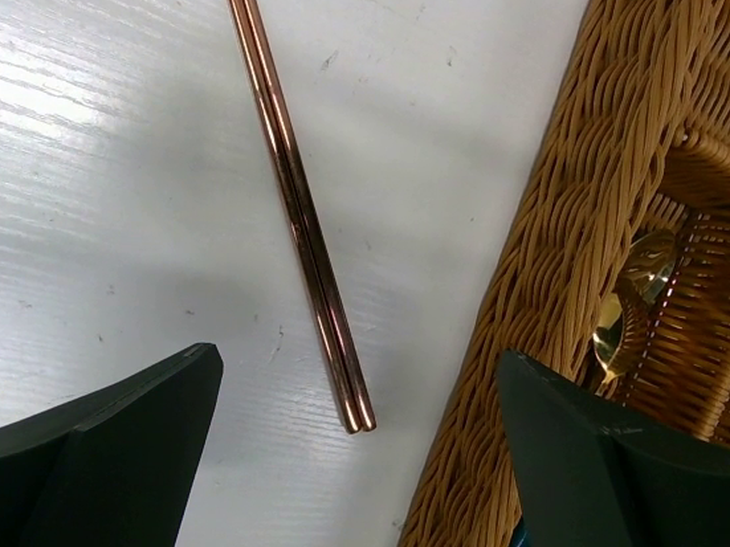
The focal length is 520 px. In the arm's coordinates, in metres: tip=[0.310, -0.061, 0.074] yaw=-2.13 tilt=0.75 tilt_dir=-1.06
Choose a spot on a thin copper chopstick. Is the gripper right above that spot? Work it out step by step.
Thin copper chopstick: at (341, 355)
Where the gripper would land: (295, 307)
Offset right in the picture ≈ 0.019 m
Offset up in the picture ≈ -0.022 m
Picture right, in the arm's axes = (cos(yaw), sin(yaw)) = (cos(-2.13), sin(-2.13)) = (-0.531, -0.848)
Picture up, in the arm's axes = (-sin(yaw), cos(yaw)) = (0.848, -0.531)
Move = offset right × picture right + offset up × picture up = 0.019 × (-0.531, -0.848) + (-0.022) × (0.848, -0.531) = (-0.029, -0.004) m
New position = tip + move = (0.310, -0.061) + (-0.029, -0.004) = (0.281, -0.065) m
Distance to move = √((-0.029)² + (-0.004)²) = 0.029 m
Lined up (within 0.02 m)? 0.029 ≥ 0.02, so no
